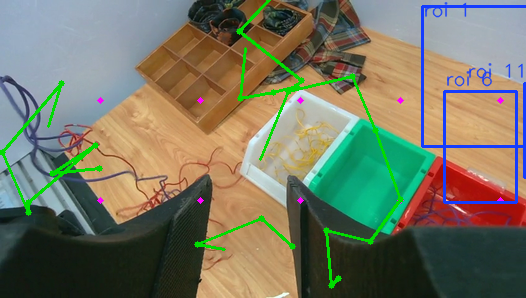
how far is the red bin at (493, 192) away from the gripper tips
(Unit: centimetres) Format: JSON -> {"answer_cm": 37.2}
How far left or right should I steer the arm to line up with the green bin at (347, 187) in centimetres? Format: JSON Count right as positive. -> {"right_cm": 15.3}
